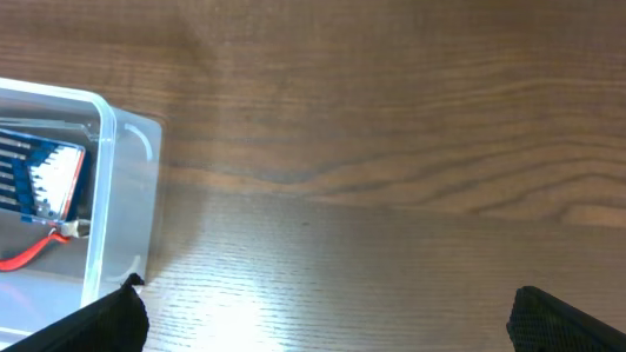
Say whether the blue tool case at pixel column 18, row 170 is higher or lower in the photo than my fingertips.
Higher
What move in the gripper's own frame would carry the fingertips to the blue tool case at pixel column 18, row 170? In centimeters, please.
27.9 centimeters to the left, then 6.4 centimeters down, then 24.0 centimeters forward
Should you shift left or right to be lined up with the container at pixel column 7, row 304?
Left
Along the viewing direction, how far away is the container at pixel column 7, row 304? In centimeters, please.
~36.5 centimeters
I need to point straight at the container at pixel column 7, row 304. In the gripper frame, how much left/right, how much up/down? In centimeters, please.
30.8 centimeters to the left, then 19.1 centimeters down
